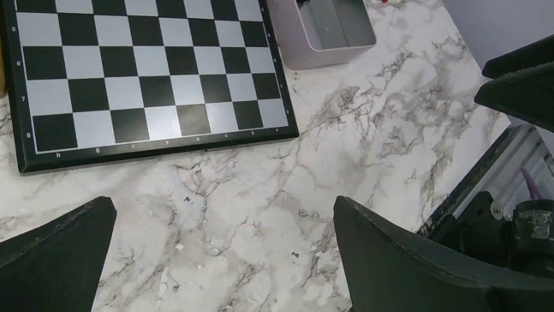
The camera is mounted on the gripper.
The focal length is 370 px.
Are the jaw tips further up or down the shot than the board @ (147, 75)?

down

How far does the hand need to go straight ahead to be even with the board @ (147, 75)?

about 21.2 centimetres

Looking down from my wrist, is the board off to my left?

yep

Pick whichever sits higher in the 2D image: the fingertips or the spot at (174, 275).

the fingertips

